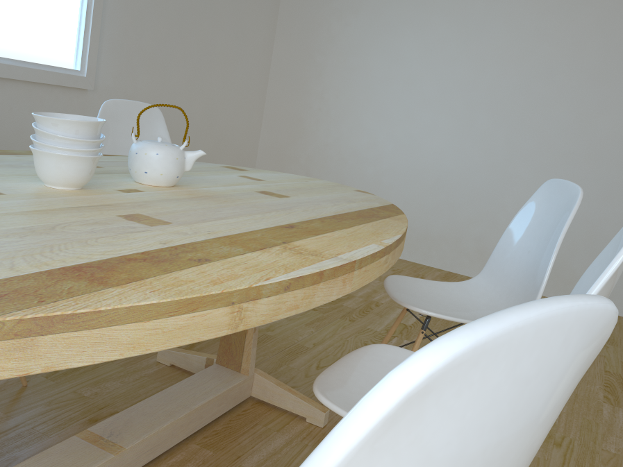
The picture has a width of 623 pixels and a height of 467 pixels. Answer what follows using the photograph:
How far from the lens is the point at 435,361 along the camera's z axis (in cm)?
26

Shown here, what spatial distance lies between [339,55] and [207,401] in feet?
11.3

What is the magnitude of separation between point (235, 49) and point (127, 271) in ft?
12.9

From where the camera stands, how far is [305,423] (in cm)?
200

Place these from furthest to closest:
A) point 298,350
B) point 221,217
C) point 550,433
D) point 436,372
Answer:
point 298,350, point 550,433, point 221,217, point 436,372

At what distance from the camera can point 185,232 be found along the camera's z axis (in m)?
1.12

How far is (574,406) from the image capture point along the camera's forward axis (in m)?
2.47

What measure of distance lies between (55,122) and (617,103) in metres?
3.68

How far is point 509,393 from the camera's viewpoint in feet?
1.07

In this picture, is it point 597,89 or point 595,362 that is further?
point 597,89

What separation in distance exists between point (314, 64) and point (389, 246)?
3726 mm

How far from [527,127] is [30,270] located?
392 centimetres

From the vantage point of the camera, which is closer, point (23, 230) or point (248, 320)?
point (248, 320)

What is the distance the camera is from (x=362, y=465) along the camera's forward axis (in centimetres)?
27

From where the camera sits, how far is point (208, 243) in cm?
107

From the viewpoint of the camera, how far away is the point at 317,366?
2.46 meters

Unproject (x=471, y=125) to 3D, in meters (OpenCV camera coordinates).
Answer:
(1.14, -0.76, 4.32)

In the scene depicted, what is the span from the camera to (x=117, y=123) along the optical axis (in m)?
2.60

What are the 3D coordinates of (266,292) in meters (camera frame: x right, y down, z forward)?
(-0.07, 0.09, 0.90)

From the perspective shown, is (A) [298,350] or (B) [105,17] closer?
(A) [298,350]

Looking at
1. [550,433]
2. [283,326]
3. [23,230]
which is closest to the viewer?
[23,230]

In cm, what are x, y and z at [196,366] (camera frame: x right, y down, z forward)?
(-40, 47, 218)

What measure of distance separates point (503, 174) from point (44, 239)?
3779 millimetres
